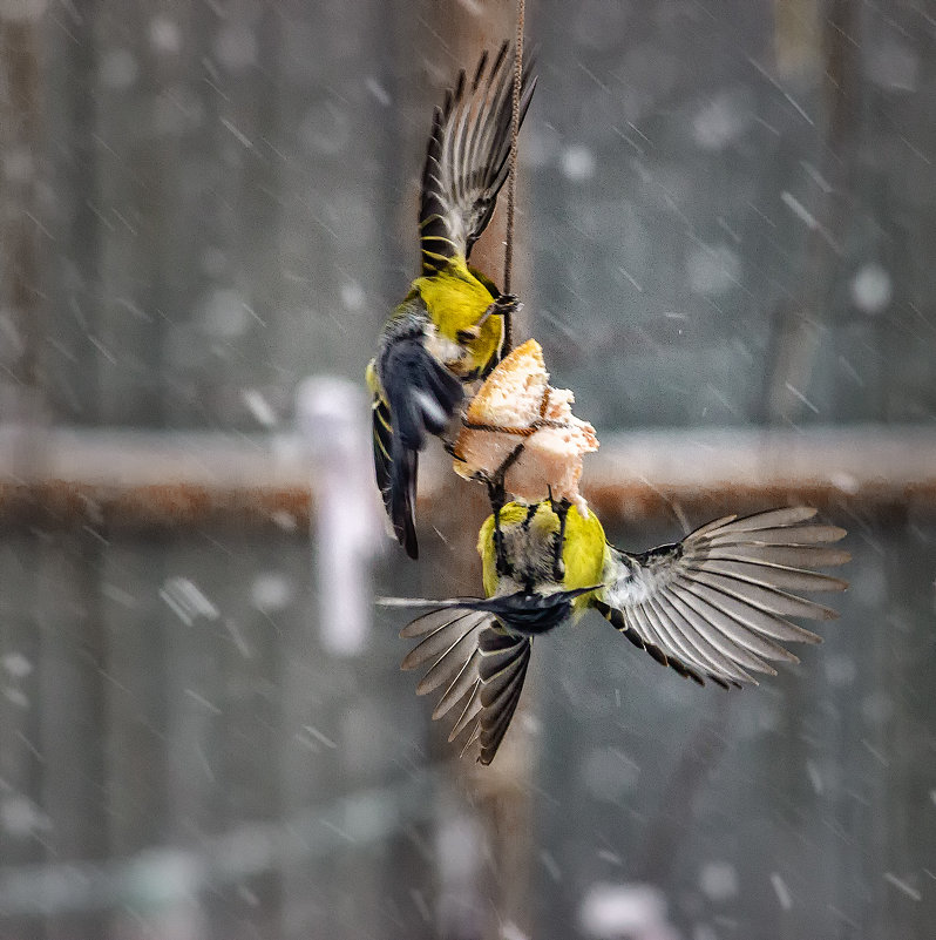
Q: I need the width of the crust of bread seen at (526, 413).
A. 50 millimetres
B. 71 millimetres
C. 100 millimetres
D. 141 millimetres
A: A
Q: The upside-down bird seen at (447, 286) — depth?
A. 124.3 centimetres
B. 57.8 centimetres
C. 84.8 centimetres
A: B
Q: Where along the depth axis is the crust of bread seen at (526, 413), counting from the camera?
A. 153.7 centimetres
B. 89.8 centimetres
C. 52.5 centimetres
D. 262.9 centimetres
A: C
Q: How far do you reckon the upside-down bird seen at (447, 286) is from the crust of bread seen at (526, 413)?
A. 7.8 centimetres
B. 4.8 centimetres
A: A
